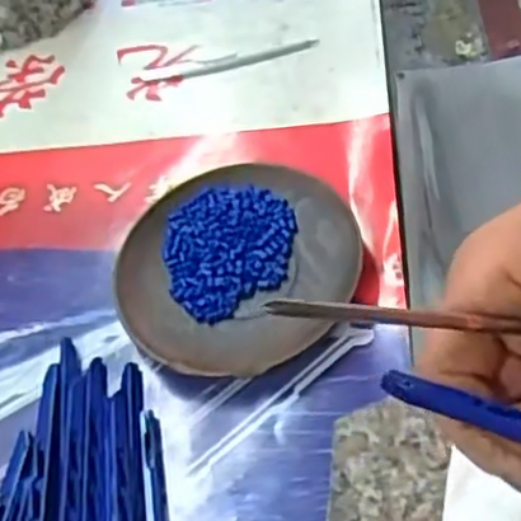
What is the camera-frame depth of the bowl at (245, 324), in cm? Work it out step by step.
Opposite edges: (114, 270), (362, 270)
Physical span across the line of sight ≈ 11.9 cm
Apparent span = 362 - 114 = 248 px
Focal length ≈ 820 px
Distance from the camera = focal length · physical span / apparent span = 820 · 11.9 / 248 = 39.3 cm
